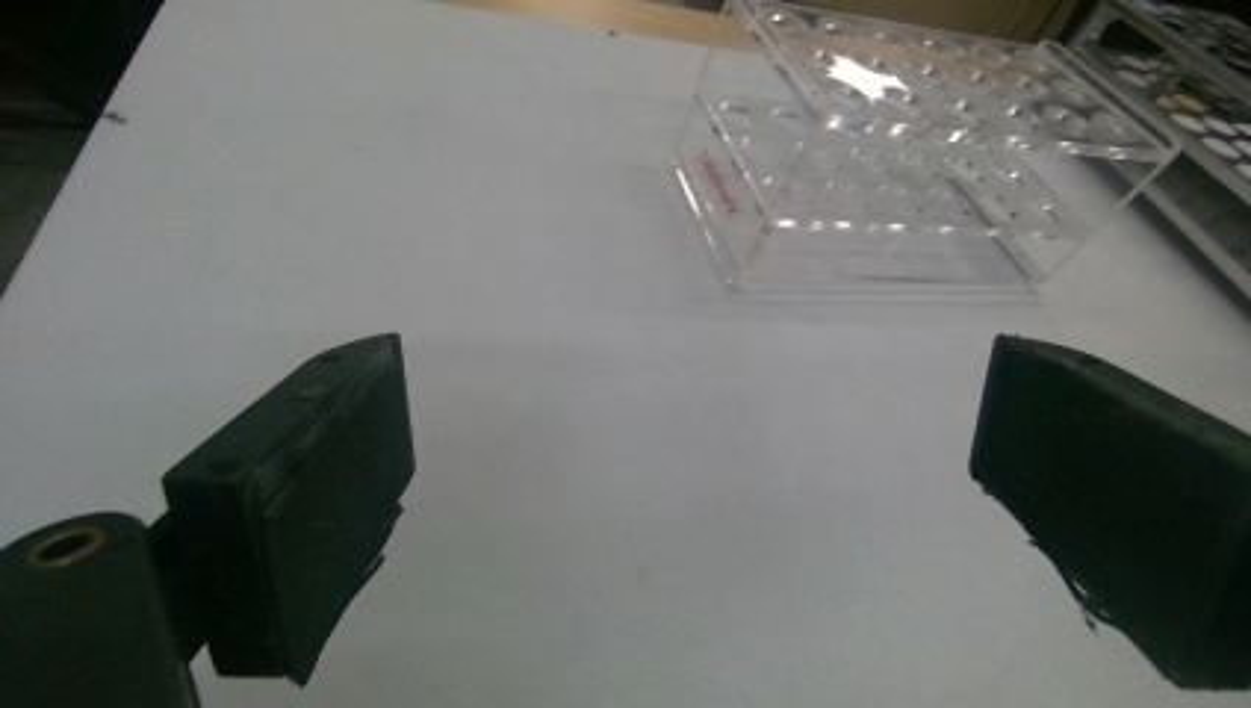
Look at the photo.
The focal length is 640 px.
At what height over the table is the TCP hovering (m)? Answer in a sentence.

To bring its tips level with the table, the hand must descend 0.069 meters.

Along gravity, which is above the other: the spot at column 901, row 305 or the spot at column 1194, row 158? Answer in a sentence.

The one that's higher is the spot at column 1194, row 158.

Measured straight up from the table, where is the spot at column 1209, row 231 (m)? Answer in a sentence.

The spot at column 1209, row 231 is 0.019 meters above the table.

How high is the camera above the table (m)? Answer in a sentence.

The lens's height over the table is 0.150 meters.

